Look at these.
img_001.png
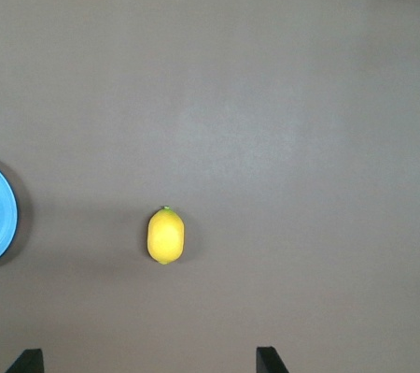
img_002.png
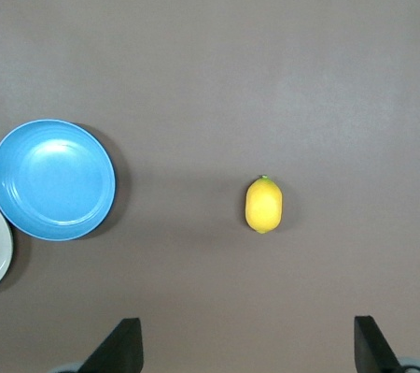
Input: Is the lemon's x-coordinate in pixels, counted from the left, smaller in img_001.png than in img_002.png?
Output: Yes
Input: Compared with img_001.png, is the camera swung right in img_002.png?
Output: No
